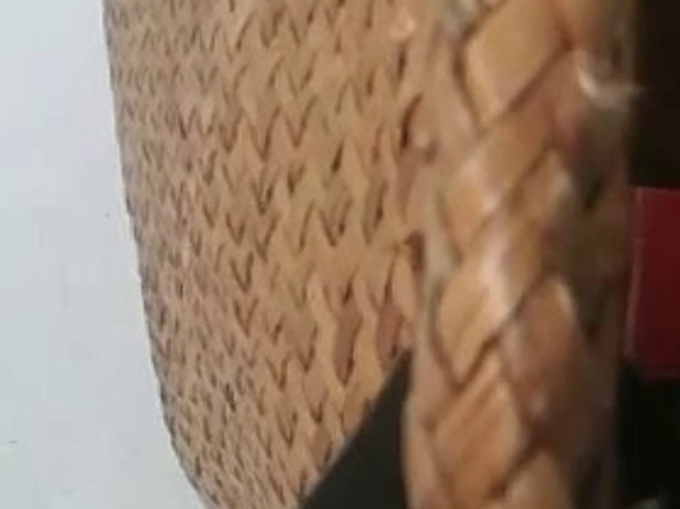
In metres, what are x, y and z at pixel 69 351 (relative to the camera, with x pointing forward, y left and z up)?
(0.403, 0.084, -0.030)

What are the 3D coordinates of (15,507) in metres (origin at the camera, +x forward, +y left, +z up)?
(0.380, 0.093, -0.073)

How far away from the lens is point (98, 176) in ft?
1.417

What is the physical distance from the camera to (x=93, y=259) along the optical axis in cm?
41.8

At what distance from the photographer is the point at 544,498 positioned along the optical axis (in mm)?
69

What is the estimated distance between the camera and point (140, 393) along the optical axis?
0.401 m

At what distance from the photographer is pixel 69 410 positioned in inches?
15.55

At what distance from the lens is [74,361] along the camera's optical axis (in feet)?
1.320

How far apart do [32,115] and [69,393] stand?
0.336 feet

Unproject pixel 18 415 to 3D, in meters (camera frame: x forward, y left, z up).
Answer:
(0.392, 0.096, -0.047)

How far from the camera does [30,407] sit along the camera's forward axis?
39.3 centimetres

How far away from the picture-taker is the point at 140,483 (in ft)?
1.279

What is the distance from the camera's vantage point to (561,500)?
0.227 feet
